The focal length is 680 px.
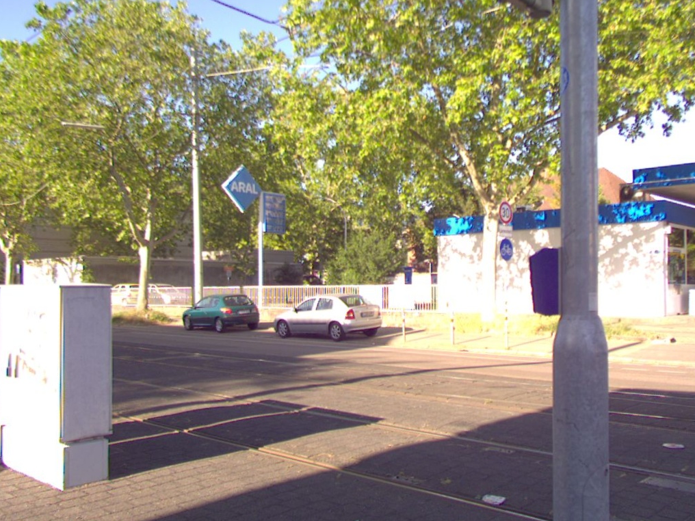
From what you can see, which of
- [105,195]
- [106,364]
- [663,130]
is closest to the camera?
[106,364]

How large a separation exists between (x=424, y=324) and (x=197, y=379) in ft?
47.6

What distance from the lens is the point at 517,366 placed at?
12.8 metres

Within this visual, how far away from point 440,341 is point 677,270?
31.0ft

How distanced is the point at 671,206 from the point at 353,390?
1727 centimetres

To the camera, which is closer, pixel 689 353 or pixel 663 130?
pixel 689 353

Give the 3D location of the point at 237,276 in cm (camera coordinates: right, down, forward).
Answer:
(-862, 126, 5506)

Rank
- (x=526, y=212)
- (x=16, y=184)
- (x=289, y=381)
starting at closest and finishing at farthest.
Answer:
(x=289, y=381) < (x=526, y=212) < (x=16, y=184)

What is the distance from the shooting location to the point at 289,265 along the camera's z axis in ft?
195

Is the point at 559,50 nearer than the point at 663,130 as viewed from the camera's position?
Yes

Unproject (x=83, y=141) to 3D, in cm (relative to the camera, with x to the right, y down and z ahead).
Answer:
(-1127, -493, 3034)

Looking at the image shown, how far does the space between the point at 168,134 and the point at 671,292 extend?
2307cm

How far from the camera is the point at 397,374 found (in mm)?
11050

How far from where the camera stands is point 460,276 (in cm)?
2801

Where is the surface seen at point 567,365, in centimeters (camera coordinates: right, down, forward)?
(448, 207, 1353)

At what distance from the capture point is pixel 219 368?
1243cm

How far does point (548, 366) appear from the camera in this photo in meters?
13.2

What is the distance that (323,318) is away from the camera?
21728 mm

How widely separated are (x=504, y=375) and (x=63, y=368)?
7.44 m

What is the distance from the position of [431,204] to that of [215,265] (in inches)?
851

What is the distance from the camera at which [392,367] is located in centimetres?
1207

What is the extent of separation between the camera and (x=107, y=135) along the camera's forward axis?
104 feet

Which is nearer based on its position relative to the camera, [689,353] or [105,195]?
[689,353]
